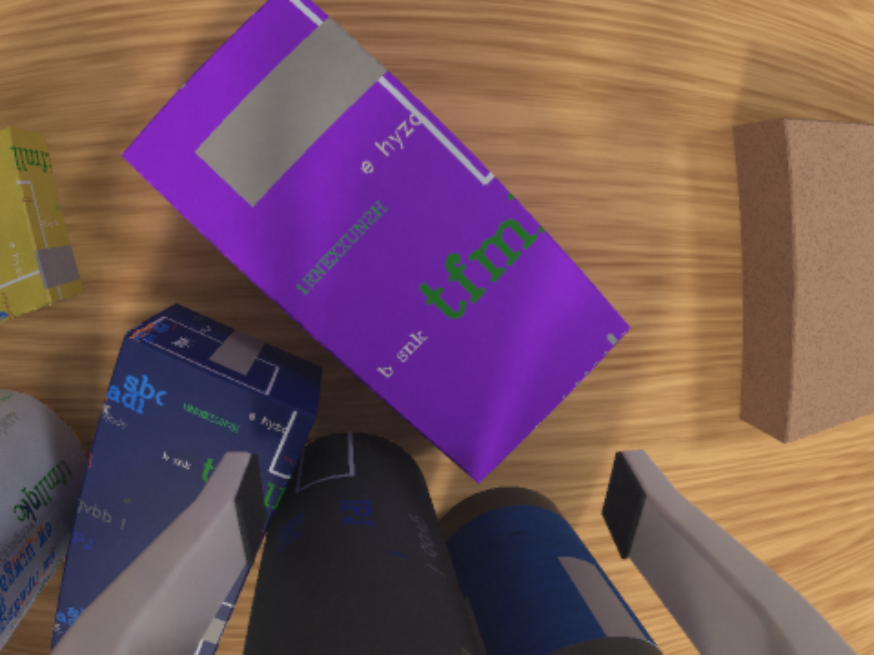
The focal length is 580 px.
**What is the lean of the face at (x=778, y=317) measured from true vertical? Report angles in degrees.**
0 deg

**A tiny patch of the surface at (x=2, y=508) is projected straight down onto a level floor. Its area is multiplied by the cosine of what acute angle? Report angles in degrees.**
90 deg

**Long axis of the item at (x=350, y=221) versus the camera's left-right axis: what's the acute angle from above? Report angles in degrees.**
45 deg

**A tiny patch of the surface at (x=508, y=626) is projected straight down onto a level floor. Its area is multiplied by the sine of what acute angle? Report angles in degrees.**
0 deg

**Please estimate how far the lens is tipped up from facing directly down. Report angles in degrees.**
14 deg

